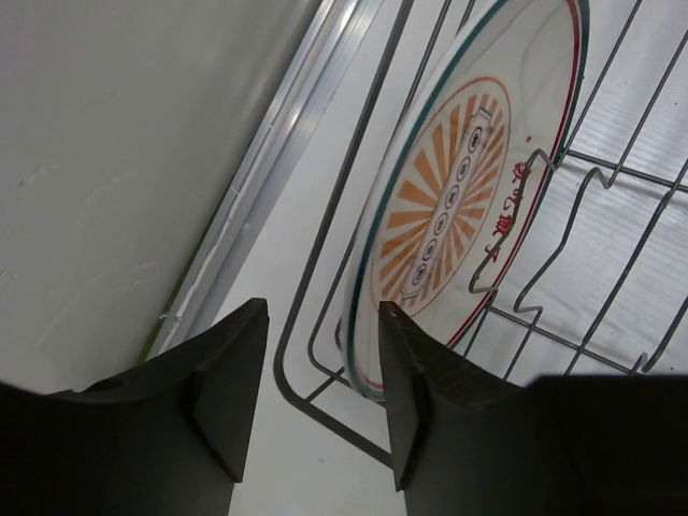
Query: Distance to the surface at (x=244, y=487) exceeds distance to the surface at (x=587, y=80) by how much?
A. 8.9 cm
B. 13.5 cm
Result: B
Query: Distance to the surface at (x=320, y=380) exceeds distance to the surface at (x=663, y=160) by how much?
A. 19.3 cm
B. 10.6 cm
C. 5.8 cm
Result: B
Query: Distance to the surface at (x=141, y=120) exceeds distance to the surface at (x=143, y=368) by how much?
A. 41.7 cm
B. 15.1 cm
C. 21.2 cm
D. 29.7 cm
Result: C
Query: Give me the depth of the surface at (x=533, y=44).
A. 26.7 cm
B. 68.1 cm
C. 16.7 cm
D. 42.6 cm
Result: C
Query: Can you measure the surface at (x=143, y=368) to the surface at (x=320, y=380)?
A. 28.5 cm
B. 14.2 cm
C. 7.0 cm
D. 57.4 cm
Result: A
